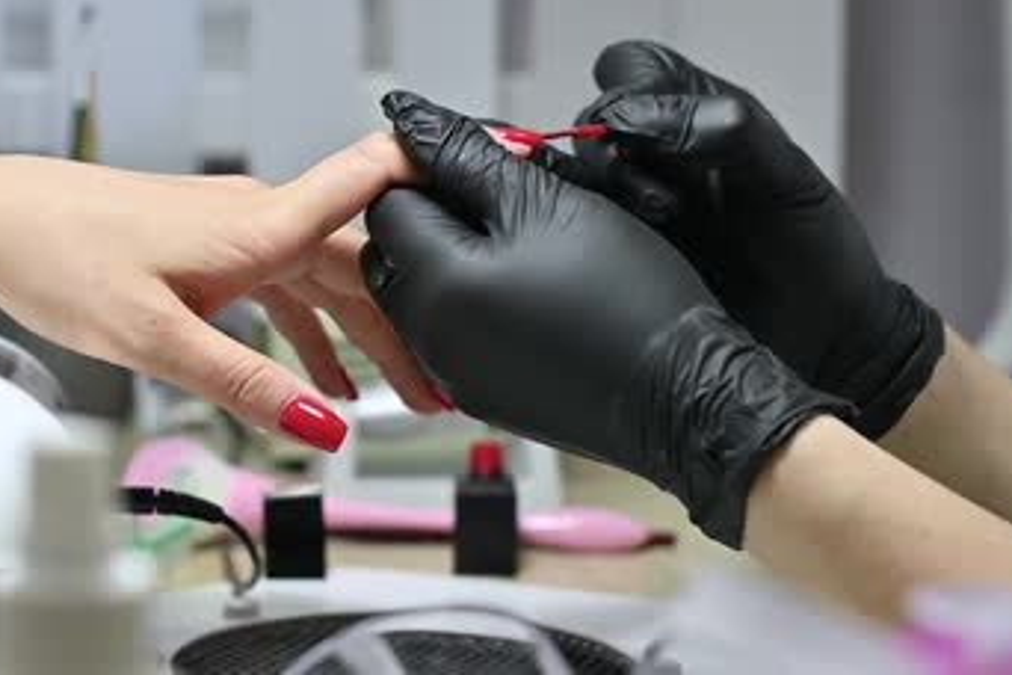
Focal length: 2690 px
gripper opening for the nail polish bottle at (486,513):
24 mm.
length (the nail polish bottle at (486,513)):
55 mm.
the nail polish bottle at (486,513) z-depth:
1093 mm.
measured distance the nail polish bottle at (486,513) to the black nitrile glove at (575,321):
257 mm.
